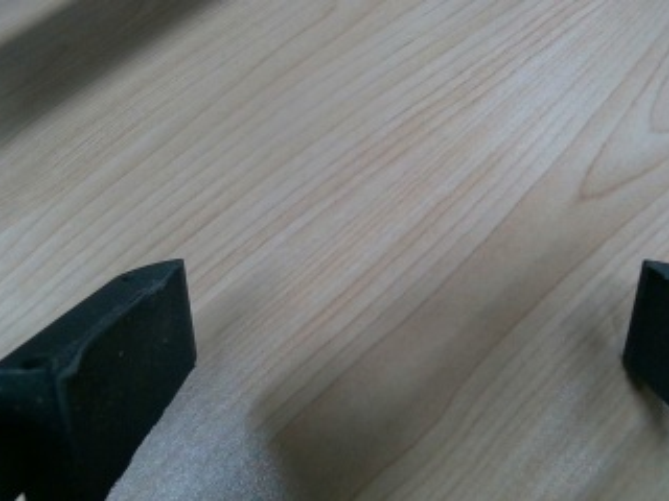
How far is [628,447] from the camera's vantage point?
0.298ft

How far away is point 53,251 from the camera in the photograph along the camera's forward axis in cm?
15.5

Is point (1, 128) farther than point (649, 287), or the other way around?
point (1, 128)

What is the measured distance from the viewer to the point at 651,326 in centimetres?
8.0

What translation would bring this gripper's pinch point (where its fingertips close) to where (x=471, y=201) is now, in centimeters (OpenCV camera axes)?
(2.3, -2.2, 1.7)

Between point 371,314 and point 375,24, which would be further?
point 375,24

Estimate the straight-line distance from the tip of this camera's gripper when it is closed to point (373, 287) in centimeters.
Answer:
1.2

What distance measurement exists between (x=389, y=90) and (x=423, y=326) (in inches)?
3.50

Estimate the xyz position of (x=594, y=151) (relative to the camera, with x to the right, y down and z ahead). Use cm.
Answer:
(7.7, -2.9, 12.9)

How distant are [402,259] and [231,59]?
120 millimetres

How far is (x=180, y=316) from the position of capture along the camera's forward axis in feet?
0.29

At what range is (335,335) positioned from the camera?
11.8 centimetres

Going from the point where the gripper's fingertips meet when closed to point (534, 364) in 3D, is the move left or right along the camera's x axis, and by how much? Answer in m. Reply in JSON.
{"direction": "right", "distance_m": 0.030}

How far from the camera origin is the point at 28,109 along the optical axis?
0.20 m

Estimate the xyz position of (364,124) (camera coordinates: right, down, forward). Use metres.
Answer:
(0.011, -0.043, 0.154)

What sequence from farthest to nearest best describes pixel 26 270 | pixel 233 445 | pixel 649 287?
pixel 26 270
pixel 233 445
pixel 649 287

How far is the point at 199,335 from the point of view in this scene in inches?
5.01

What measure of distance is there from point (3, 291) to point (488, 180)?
0.16 metres

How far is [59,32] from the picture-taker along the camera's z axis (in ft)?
0.76

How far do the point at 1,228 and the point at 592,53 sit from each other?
0.702 feet

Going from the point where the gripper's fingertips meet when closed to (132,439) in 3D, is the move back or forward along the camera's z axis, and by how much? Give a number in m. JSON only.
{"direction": "back", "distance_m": 0.039}

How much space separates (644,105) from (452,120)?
5.8 centimetres

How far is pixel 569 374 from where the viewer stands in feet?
0.33

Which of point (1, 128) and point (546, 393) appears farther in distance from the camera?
point (1, 128)

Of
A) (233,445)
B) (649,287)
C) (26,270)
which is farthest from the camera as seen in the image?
(26,270)

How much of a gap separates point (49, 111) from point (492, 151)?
0.18m

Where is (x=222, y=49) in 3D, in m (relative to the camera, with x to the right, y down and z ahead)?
(-0.047, -0.085, 0.194)
